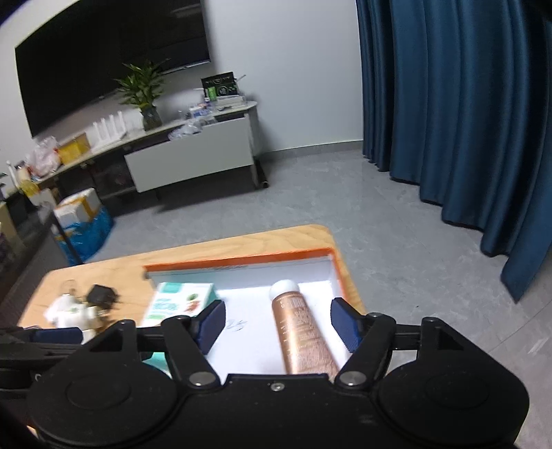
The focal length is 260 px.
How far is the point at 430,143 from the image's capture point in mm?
957

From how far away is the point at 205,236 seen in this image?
111.7cm

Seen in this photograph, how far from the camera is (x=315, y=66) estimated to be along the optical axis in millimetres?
1305

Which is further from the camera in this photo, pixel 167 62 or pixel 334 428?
pixel 167 62

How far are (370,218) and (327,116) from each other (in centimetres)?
85.5

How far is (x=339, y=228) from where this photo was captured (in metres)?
1.046

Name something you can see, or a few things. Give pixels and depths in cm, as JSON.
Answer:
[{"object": "copper tube", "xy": [300, 328], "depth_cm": 22.9}]

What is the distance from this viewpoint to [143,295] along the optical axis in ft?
1.056

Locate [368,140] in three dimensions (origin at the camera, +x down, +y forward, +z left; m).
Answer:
(-0.651, 1.468, -0.571)

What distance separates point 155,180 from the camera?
1.154 metres

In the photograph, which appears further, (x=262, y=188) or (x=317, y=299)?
(x=262, y=188)

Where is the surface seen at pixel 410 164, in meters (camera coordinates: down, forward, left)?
(-0.420, 1.207, -0.705)

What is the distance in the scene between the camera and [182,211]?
132.3cm

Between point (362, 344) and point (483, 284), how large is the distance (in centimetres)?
93.5

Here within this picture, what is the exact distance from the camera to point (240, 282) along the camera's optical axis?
0.985ft

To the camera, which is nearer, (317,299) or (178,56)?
(317,299)

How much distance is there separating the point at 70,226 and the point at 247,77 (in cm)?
130.5

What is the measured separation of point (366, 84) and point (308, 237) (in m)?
1.378
